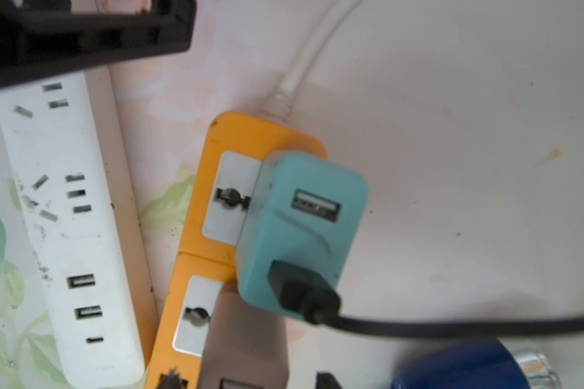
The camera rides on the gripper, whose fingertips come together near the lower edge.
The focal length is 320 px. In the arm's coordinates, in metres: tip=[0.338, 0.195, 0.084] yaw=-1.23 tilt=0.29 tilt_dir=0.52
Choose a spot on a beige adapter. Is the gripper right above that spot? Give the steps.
Beige adapter: at (244, 372)
Where the gripper would land: (249, 388)
Error right in the picture ~ -0.001 m
Error up in the picture ~ 0.007 m
Picture right, in the arm's axes = (cos(yaw), sin(yaw)) = (cos(-1.23), sin(-1.23)) = (0.334, -0.942)
Picture up, in the arm's axes = (-sin(yaw), cos(yaw)) = (0.942, 0.334)
Move = error right * picture right + error up * picture up = -0.001 * (0.334, -0.942) + 0.007 * (0.942, 0.334) = (0.006, 0.003) m
Target = tip + move = (0.338, 0.195) + (0.006, 0.003) = (0.344, 0.198) m
Length of the move = sqrt(0.006**2 + 0.003**2) = 0.007 m
Lined up (within 0.02 m)? 0.007 < 0.02, so yes
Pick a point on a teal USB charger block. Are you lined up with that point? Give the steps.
Teal USB charger block: at (308, 202)
Where the gripper would land: (249, 388)
Error right in the picture ~ 0.017 m
Error up in the picture ~ 0.051 m
Picture right, in the arm's axes = (cos(yaw), sin(yaw)) = (cos(-1.23), sin(-1.23)) = (0.334, -0.942)
Picture up, in the arm's axes = (-sin(yaw), cos(yaw)) = (0.942, 0.334)
Move = error right * picture right + error up * picture up = 0.017 * (0.334, -0.942) + 0.051 * (0.942, 0.334) = (0.054, 0.001) m
Target = tip + move = (0.338, 0.195) + (0.054, 0.001) = (0.392, 0.196) m
Length of the move = sqrt(0.054**2 + 0.001**2) = 0.054 m
Lined up (within 0.02 m)? 0.054 >= 0.02, so no
